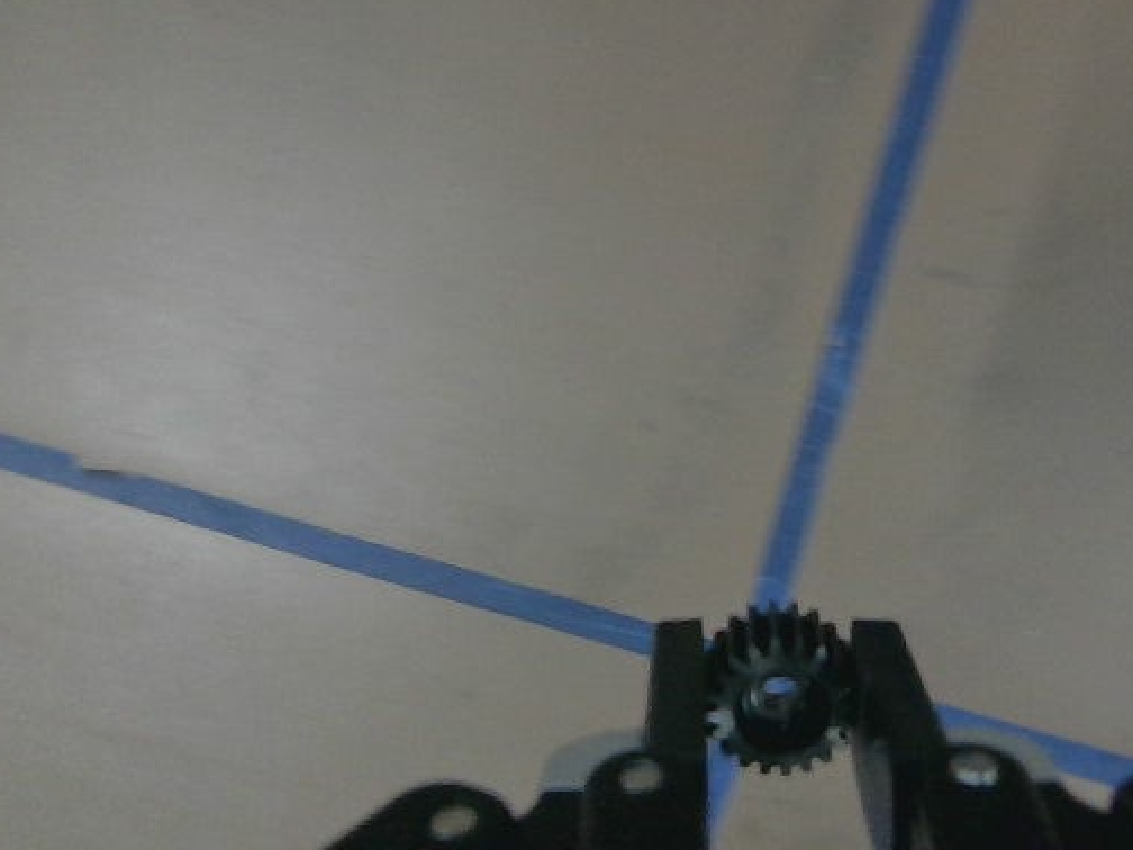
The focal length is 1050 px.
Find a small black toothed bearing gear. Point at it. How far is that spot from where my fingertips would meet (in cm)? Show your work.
Where the fingertips would meet: pixel (776, 687), depth ≈ 16.0 cm
Small black toothed bearing gear: pixel (781, 682), depth ≈ 14.2 cm
Forward = object depth - fingertip depth = 14.2 - 16.0 = -1.8 cm
Right of the fingertips ≈ -0.1 cm
Down from the fingertips ≈ -0.7 cm
Straight-line distance = sqrt(forward^2 + right^2 + down^2) = sqrt((-1.8)^2 + (-0.1)^2 + (-0.7)^2) = 1.9 cm
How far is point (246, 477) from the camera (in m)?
0.283
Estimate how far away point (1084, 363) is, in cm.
27.4
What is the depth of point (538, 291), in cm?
27.3
